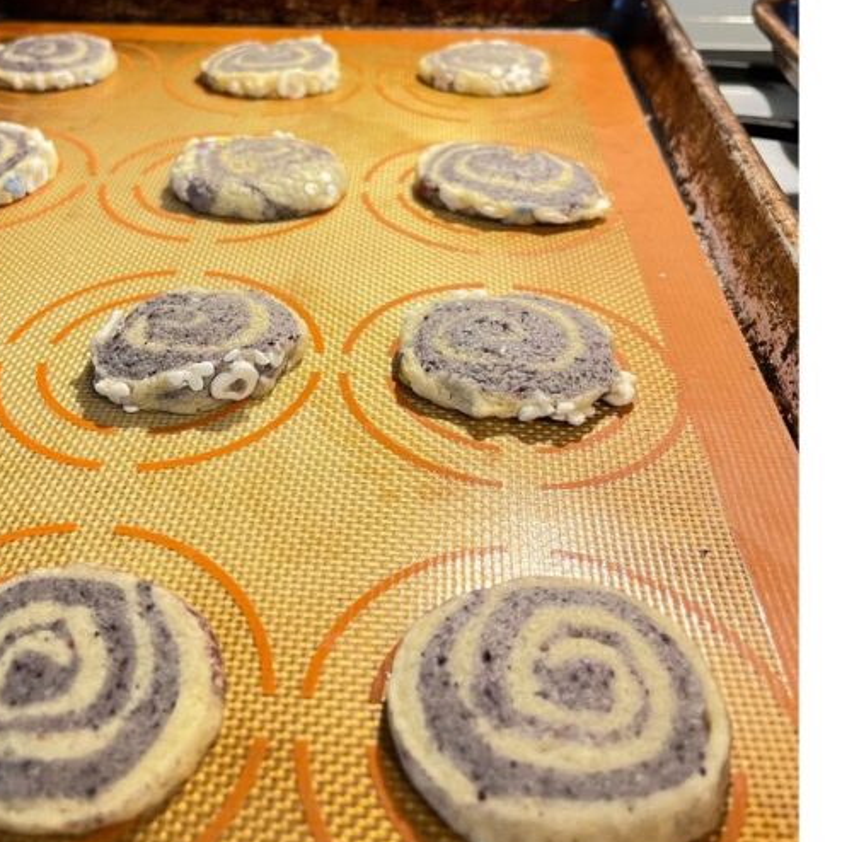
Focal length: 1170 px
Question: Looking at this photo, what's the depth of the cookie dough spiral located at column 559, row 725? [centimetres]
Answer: 18.5

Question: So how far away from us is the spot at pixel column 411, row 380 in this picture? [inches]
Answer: 10.1

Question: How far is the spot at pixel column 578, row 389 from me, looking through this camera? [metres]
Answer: 0.249

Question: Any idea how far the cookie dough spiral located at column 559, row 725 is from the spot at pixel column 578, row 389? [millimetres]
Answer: 87

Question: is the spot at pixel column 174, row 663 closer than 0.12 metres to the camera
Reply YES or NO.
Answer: NO

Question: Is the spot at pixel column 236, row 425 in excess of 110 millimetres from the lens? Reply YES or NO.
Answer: YES

